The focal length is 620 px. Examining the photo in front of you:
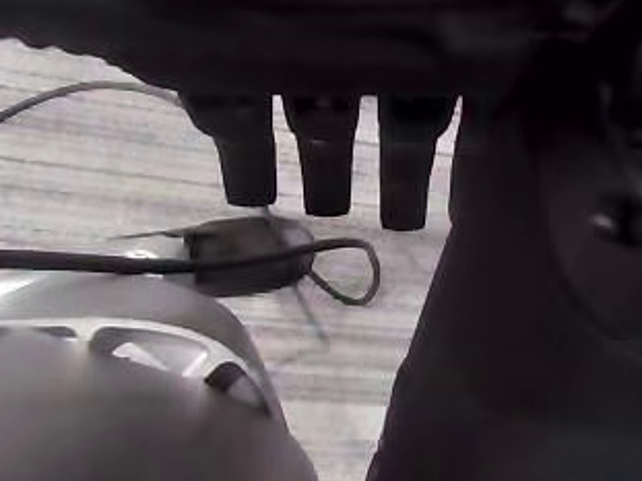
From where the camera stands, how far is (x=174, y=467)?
0.309 ft

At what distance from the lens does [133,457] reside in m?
0.09

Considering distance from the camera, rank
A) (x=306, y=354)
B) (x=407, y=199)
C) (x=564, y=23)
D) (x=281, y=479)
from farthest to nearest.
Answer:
(x=306, y=354)
(x=407, y=199)
(x=281, y=479)
(x=564, y=23)

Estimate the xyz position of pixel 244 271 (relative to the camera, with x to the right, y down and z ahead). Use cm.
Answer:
(-7.2, 2.9, 62.2)

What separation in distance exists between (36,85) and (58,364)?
55.5 cm

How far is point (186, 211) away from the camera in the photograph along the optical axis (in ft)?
2.01

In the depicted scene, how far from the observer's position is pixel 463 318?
0.231 feet

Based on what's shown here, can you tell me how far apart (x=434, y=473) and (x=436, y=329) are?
0.70 inches

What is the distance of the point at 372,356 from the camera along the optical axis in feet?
2.10

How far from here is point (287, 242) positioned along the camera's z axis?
2.049ft

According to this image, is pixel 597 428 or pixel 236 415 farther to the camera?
pixel 236 415

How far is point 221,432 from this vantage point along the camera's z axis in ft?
0.37

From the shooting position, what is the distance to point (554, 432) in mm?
66

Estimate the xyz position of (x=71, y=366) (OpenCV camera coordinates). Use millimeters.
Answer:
(-40, 20, 110)

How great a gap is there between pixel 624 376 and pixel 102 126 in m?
0.60

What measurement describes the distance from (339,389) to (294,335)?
2.82 inches

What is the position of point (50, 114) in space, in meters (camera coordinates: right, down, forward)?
(-0.243, -0.116, 0.598)

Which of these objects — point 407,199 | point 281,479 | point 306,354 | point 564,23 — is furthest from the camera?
point 306,354

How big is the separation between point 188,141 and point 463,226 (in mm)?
565

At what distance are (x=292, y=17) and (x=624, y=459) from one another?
5.8 centimetres

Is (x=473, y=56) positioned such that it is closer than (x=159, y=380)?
Yes

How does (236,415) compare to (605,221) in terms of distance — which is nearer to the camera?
(605,221)

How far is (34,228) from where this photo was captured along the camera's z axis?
604mm
